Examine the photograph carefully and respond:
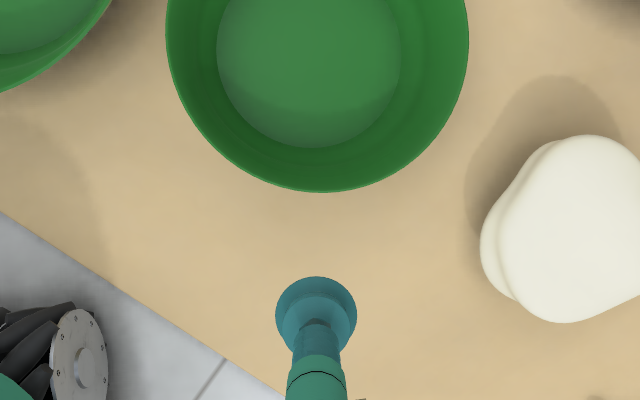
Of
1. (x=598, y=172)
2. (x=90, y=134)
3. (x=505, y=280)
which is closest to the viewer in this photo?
(x=598, y=172)

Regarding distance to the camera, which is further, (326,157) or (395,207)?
(395,207)

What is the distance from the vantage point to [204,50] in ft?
1.707

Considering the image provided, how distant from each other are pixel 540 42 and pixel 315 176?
272 millimetres

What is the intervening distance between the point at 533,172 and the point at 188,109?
313mm

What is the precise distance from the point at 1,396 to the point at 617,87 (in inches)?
25.01

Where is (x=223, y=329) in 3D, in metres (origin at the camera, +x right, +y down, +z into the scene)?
(-0.106, 0.142, 0.618)

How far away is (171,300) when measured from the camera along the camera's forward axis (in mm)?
612

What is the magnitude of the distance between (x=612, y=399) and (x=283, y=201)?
0.432 metres

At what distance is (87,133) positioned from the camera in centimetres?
58.2

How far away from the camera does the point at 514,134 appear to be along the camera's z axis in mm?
586

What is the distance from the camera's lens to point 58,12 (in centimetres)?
55.5

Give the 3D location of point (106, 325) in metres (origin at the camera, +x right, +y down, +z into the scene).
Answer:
(-0.237, 0.140, 0.629)

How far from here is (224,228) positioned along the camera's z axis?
23.61 inches

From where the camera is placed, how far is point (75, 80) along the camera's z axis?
1.880 ft

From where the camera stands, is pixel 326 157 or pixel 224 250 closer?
pixel 326 157

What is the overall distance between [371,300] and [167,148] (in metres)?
0.270

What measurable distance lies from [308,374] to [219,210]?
45.1 centimetres

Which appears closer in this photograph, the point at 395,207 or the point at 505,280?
the point at 505,280

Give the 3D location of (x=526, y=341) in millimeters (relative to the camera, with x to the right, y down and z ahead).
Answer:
(228, 156, 624)

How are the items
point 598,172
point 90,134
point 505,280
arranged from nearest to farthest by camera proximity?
1. point 598,172
2. point 505,280
3. point 90,134

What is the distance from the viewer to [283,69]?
1.792 feet

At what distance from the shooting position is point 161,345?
2.077 ft
